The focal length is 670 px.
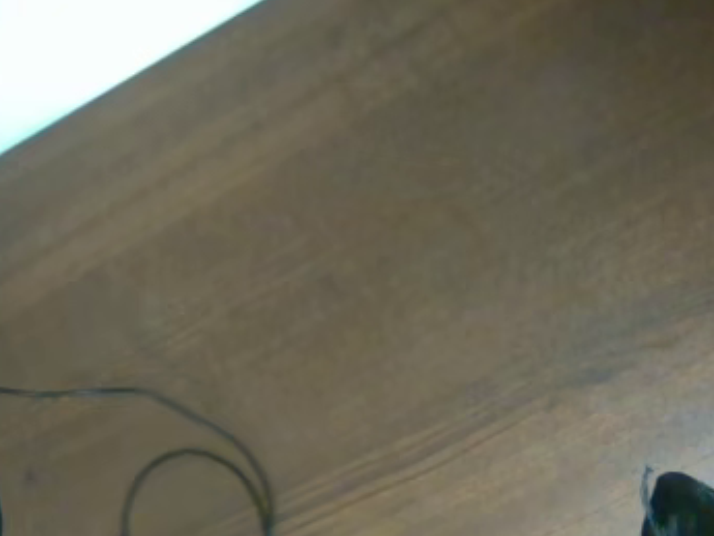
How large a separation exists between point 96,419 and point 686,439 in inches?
17.23

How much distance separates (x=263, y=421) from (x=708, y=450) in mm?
312

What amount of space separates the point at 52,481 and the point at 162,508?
3.80 inches

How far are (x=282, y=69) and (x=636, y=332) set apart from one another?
13.95 inches

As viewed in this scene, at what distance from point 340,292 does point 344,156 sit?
0.374ft

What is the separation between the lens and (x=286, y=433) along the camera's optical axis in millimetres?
507

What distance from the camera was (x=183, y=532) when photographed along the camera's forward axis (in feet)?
1.645

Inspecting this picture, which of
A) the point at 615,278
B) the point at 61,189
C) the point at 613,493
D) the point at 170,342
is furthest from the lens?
the point at 61,189

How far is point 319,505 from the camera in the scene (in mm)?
492

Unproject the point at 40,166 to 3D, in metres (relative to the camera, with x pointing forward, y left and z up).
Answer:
(0.594, 0.288, 0.092)

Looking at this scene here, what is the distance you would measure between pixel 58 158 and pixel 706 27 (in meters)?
0.554

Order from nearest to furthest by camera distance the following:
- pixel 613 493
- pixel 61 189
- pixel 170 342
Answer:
pixel 613 493 → pixel 170 342 → pixel 61 189

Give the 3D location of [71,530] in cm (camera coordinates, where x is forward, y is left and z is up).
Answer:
(51.5, 22.3, -20.5)

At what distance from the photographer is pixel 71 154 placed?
0.591 metres

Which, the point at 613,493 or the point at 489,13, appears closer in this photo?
the point at 613,493

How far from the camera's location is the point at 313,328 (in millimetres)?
522

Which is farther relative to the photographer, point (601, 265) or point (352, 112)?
point (352, 112)

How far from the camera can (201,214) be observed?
0.559m

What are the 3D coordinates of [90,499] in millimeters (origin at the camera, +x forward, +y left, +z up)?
(518, 209, -181)

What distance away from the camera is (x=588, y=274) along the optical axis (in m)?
0.500

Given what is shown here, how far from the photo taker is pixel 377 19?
575mm

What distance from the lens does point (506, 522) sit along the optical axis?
0.471 meters
